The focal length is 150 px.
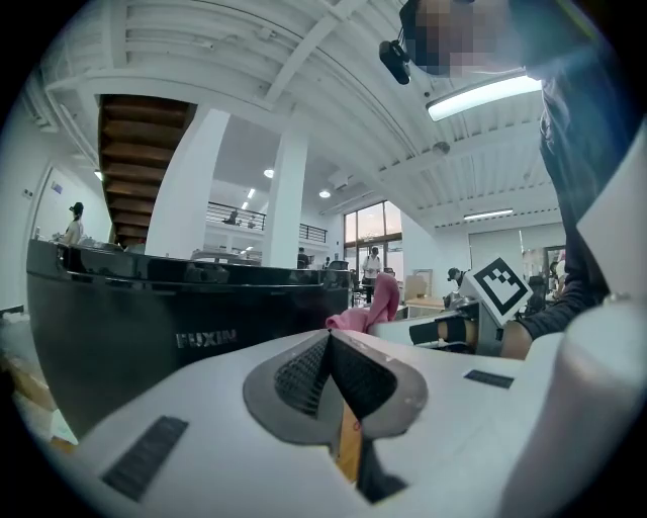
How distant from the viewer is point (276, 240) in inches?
41.80

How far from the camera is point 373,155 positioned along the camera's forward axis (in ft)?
6.378

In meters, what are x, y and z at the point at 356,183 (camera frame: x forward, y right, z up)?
(5.907, 1.239, 2.972)

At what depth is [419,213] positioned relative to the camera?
344.8 centimetres

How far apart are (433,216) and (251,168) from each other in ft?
20.280

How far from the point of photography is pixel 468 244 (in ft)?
11.838

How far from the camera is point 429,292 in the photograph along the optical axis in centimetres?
432.4

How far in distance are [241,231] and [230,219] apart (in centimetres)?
86.5

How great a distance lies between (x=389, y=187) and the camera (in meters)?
2.419

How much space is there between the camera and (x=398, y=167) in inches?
79.61

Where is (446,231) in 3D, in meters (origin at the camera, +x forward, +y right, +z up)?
(4.151, 3.857, 0.785)

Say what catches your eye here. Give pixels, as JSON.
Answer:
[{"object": "cloth", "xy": [365, 314]}]

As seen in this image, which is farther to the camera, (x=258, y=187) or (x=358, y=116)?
(x=258, y=187)

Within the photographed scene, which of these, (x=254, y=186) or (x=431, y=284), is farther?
(x=254, y=186)

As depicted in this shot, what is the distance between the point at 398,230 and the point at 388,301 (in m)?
6.188

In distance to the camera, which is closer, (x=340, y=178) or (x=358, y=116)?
(x=358, y=116)

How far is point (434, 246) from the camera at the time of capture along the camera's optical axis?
4.411 meters

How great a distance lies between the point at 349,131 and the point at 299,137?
731mm
